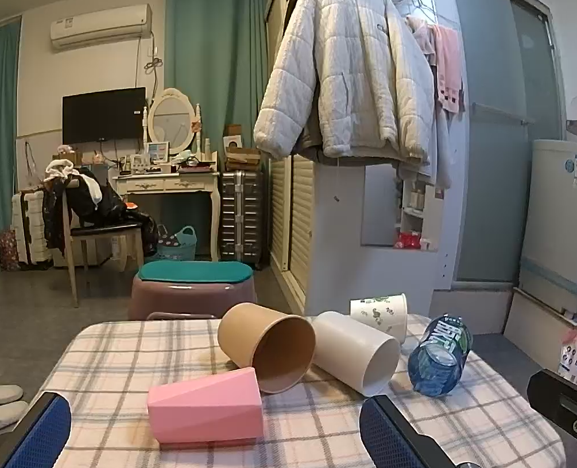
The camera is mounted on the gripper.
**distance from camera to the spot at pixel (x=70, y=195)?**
1.59 m.

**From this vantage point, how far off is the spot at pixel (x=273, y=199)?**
2.60 m.

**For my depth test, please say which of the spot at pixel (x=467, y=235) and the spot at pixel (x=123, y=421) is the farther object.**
The spot at pixel (x=467, y=235).

